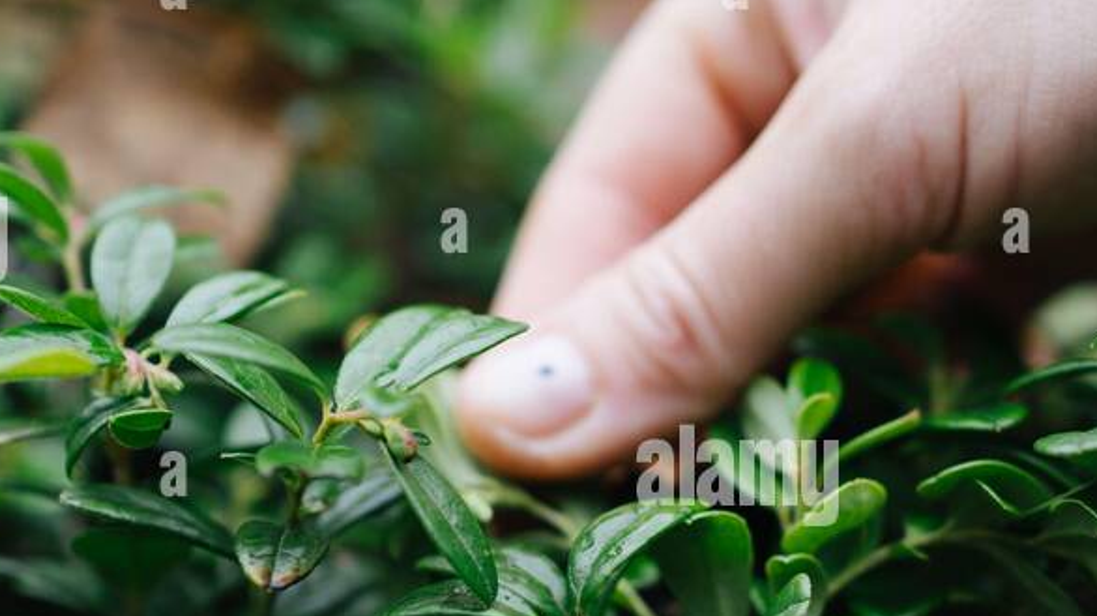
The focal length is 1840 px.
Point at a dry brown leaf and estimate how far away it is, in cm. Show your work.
Pixel: (175, 115)
Endpoints: (66, 47), (289, 186)
Span in pixels = sqrt((289 - 66)^2 + (186 - 47)^2) = 263 px
True span: about 5.1 cm
Depth = focal length * true span / span in pixels = 1840 * 5.1 / 263 = 35.7 cm
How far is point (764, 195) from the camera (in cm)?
26.5
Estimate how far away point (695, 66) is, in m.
0.325
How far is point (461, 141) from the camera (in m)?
0.398
